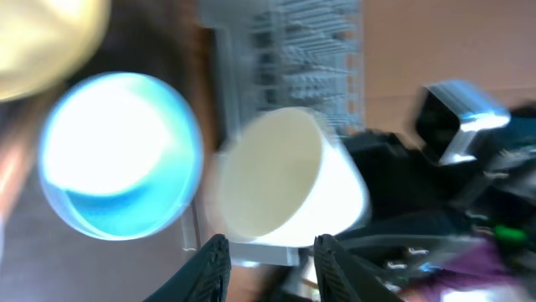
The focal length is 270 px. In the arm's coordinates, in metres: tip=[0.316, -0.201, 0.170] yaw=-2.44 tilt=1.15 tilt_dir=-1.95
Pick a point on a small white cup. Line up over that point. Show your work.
Small white cup: pixel (300, 159)
Where the gripper would land: (55, 205)
Error right in the image ≈ 0.039 m
Error up in the image ≈ 0.030 m
Image right, in the arm's axes = (cos(yaw), sin(yaw)) = (cos(-2.44), sin(-2.44)) = (-0.764, -0.645)
Image up, in the arm's axes = (-sin(yaw), cos(yaw)) = (0.645, -0.764)
Move = error right × image right + error up × image up = 0.039 × (-0.764, -0.645) + 0.030 × (0.645, -0.764) = (-0.010, -0.048) m
New position = tip + move = (0.316, -0.201) + (-0.010, -0.048) = (0.306, -0.249) m
Length of the move = √((-0.010)² + (-0.048)²) = 0.049 m
Lined up already (within 0.02 m)? 0.049 ≥ 0.02, so no
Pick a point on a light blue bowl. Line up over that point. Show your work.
Light blue bowl: pixel (120, 160)
Where the gripper would land: (55, 205)
Error right in the image ≈ 0.065 m
Error up in the image ≈ 0.023 m
Image right, in the arm's axes = (cos(yaw), sin(yaw)) = (cos(-2.44), sin(-2.44)) = (-0.764, -0.645)
Image up, in the arm's axes = (-sin(yaw), cos(yaw)) = (0.645, -0.764)
Move = error right × image right + error up × image up = 0.065 × (-0.764, -0.645) + 0.023 × (0.645, -0.764) = (-0.035, -0.059) m
New position = tip + move = (0.316, -0.201) + (-0.035, -0.059) = (0.281, -0.260) m
Length of the move = √((-0.035)² + (-0.059)²) = 0.069 m
Lined up already (within 0.02 m)? 0.069 ≥ 0.02, so no
